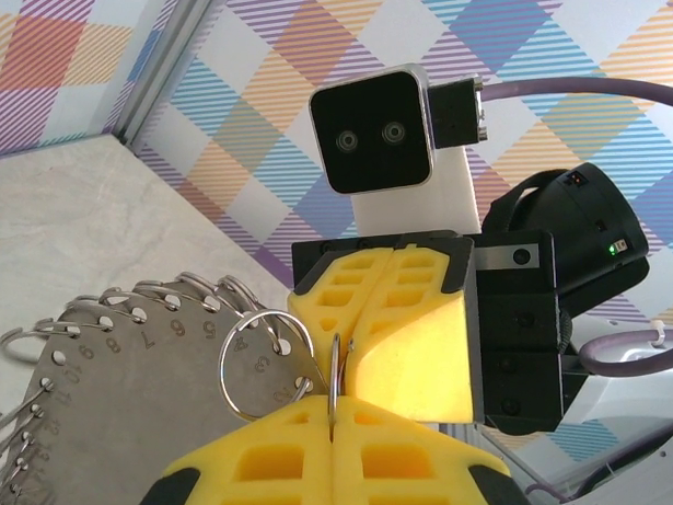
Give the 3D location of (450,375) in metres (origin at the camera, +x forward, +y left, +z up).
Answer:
(0.102, -0.027, -0.029)

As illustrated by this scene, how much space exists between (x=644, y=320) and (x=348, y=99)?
0.723 m

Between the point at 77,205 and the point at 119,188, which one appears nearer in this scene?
the point at 77,205

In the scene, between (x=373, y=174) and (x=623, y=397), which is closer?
(x=373, y=174)

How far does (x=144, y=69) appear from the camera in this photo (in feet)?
2.112

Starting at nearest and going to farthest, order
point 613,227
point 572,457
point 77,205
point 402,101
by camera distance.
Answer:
point 402,101 → point 613,227 → point 77,205 → point 572,457

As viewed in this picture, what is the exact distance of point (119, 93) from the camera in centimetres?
64.1

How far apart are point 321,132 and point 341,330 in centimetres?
8.9

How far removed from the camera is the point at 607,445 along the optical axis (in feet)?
2.508

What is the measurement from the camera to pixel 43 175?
1.678 ft

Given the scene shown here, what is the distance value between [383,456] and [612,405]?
0.875ft

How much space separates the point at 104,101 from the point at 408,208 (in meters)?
0.615

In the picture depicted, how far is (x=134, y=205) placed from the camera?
583mm

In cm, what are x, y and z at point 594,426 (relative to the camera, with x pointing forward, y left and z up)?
(75.5, -45.5, -30.7)

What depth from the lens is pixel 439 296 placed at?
0.355 feet

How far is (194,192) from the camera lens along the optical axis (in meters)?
0.748

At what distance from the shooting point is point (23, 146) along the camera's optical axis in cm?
53.7
